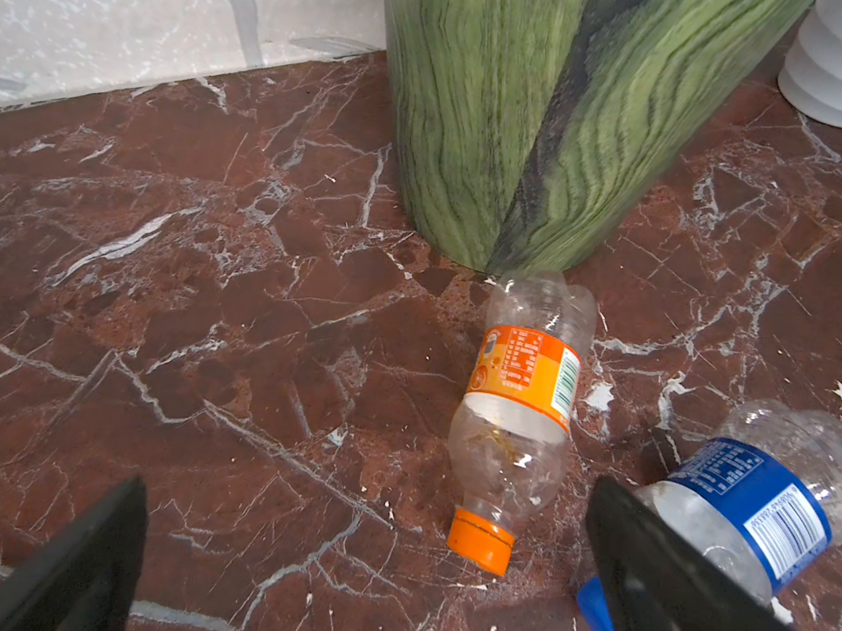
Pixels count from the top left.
Is nudging the orange-label bottle at column 527, row 365 to the right in the camera frame the way to close the gap between it and the gripper? no
If the wrist camera were rolled a full turn about its viewing axis before the shot, which side of the barcode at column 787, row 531 would the orange-label bottle at column 527, row 365 appear on, left or right? left
